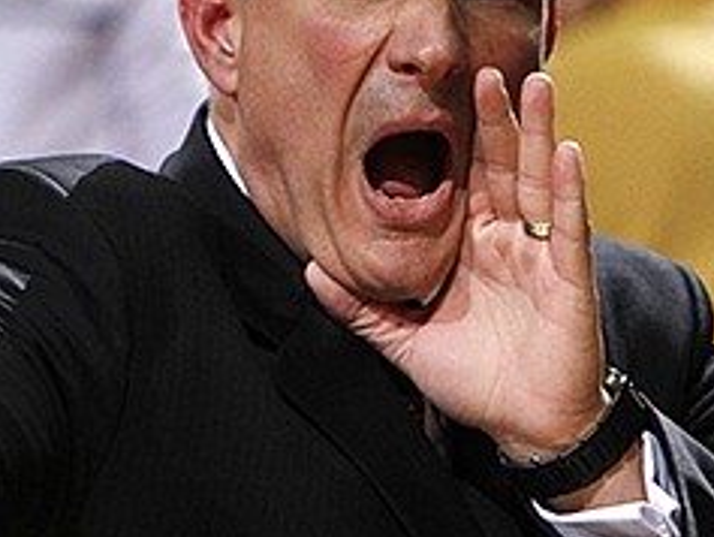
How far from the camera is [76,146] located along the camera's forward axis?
11471 mm

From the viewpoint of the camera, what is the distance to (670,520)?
529cm

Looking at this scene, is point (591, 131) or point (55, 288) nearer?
point (55, 288)

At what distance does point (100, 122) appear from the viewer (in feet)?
37.7

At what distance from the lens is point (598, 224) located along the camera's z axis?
10.9 metres

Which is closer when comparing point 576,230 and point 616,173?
point 576,230

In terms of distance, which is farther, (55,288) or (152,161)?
(152,161)

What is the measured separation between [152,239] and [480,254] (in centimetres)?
24

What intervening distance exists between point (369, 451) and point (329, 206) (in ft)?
0.83

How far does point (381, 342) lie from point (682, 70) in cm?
557

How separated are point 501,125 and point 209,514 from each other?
0.36 meters

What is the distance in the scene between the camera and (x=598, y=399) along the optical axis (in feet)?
17.5

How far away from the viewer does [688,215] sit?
11028 millimetres

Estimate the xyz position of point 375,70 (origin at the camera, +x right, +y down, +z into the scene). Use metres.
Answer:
(0.01, -0.14, 5.49)

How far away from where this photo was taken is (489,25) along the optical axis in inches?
217

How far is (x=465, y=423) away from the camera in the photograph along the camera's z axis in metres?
5.44

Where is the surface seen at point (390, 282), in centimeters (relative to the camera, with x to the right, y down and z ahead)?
(2, 1, 552)

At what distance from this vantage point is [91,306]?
5.33m

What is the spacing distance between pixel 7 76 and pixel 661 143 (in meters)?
1.10

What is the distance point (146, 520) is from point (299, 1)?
1.55 ft

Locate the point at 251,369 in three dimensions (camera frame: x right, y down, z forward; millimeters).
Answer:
(-73, 70, 5402)
